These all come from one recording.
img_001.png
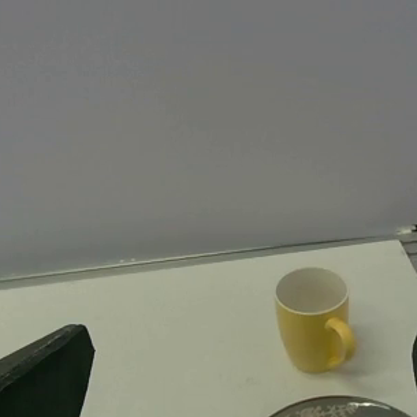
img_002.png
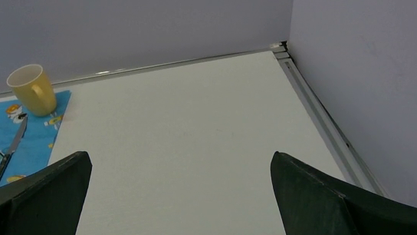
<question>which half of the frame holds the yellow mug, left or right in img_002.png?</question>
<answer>left</answer>
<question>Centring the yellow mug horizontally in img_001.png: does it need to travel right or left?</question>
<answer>left</answer>
